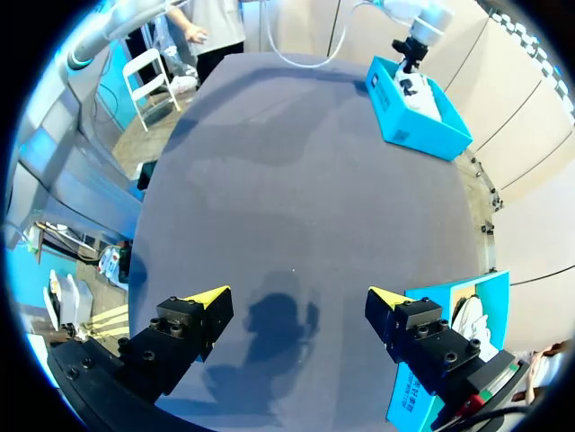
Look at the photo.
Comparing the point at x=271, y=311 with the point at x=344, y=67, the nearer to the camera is the point at x=271, y=311.
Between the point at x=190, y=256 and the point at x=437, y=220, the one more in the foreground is the point at x=190, y=256.
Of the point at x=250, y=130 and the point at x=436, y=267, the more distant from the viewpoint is the point at x=250, y=130.
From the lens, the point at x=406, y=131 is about 427 mm away.
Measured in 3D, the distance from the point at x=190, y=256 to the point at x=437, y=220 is 609 mm.
